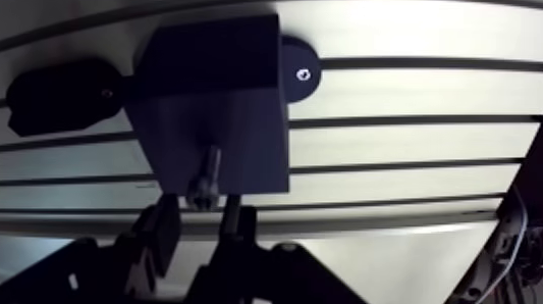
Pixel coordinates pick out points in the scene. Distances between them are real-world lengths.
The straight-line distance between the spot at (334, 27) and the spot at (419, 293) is 15.2 in.
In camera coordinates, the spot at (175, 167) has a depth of 8.1 in.
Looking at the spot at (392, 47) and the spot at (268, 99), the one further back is the spot at (392, 47).
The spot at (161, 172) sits 8.2 in from the camera.
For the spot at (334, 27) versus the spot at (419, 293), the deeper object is the spot at (419, 293).
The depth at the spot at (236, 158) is 7.9 in.
